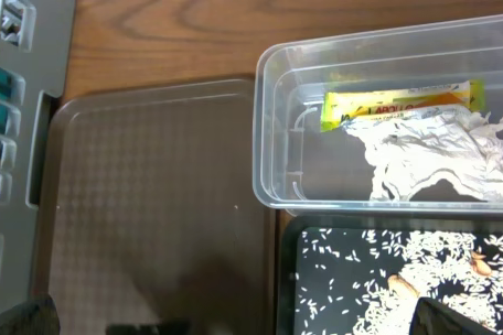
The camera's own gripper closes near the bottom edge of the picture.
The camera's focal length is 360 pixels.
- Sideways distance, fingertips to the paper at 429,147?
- 6.8 inches right, more or less.
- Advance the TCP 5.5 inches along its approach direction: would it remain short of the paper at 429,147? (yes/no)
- Yes
